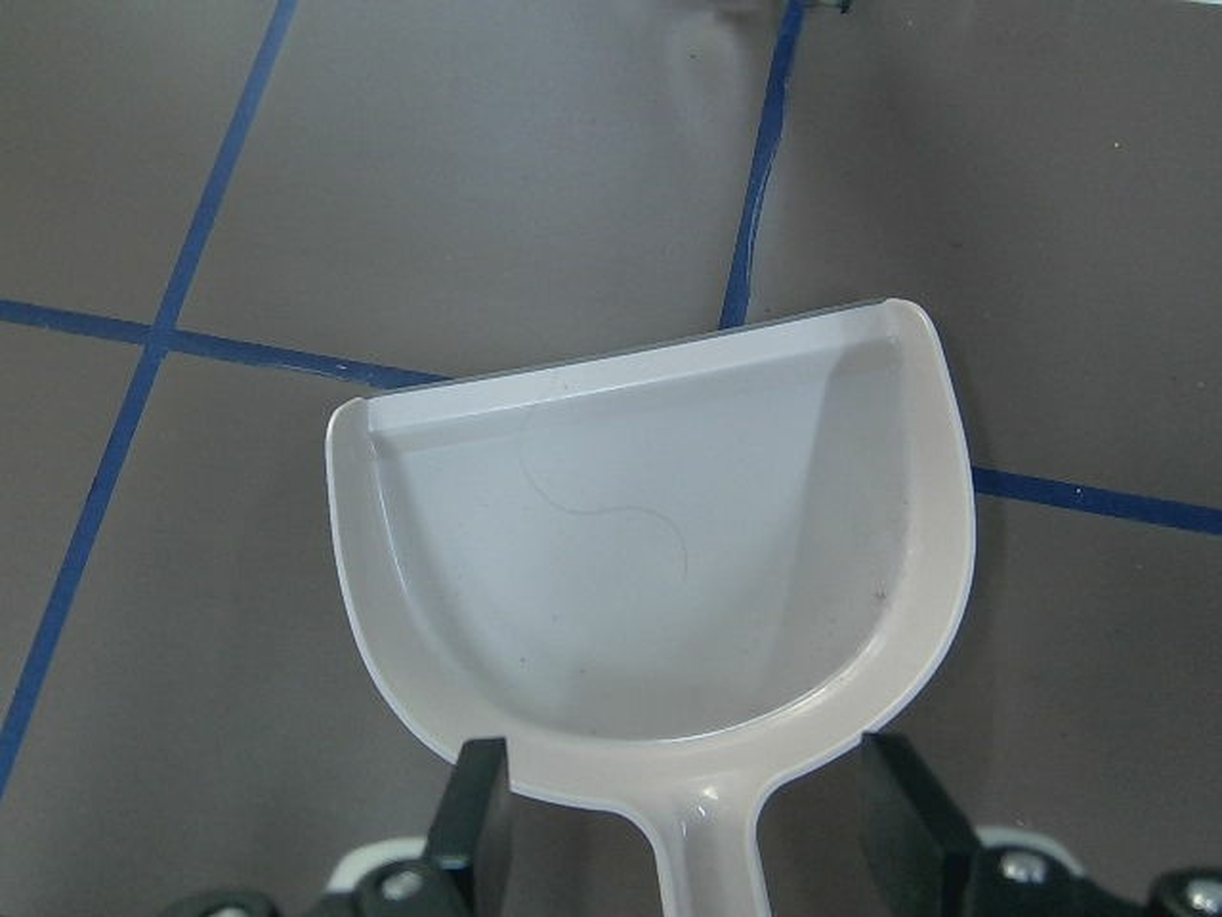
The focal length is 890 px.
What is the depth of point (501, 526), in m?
0.348
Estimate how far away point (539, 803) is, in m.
0.325
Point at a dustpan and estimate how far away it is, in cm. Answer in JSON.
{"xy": [673, 568], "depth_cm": 33.8}
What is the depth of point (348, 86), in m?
0.420
